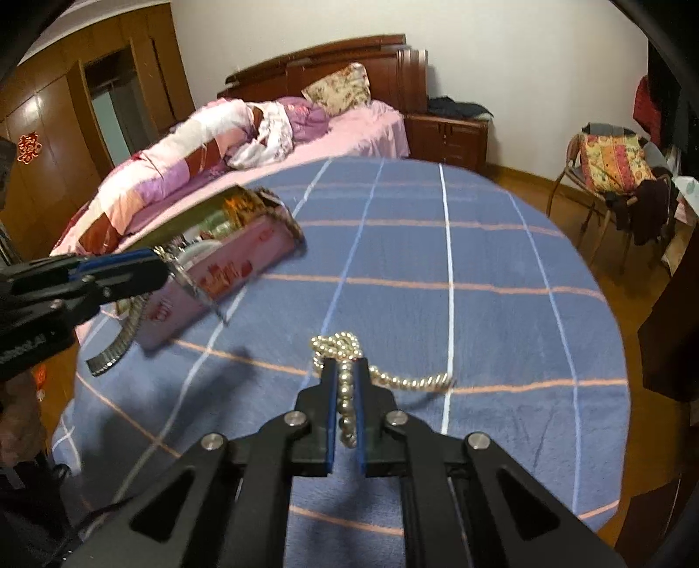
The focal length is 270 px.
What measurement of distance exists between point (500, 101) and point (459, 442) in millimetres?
2125

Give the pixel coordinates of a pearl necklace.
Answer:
(341, 345)

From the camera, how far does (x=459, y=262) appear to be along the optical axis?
0.729 ft

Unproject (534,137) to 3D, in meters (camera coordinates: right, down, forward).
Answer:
(1.393, -1.160, 1.280)

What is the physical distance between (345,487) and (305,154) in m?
1.133

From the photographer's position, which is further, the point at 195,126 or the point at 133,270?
the point at 195,126

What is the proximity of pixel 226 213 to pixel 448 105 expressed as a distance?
1.767 metres

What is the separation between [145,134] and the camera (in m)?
1.974

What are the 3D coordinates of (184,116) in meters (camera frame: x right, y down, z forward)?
(-1.861, -2.169, 2.208)

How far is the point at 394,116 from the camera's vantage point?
1345 millimetres

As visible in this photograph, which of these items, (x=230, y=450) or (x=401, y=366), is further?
(x=401, y=366)

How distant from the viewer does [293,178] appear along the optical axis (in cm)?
39.2

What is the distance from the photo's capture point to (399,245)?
251mm

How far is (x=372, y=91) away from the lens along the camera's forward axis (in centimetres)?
141.1

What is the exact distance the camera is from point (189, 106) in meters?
2.224

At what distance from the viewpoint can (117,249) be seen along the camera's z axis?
2.434 ft

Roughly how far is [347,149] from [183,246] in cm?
91.3

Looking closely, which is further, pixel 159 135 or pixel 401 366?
pixel 159 135
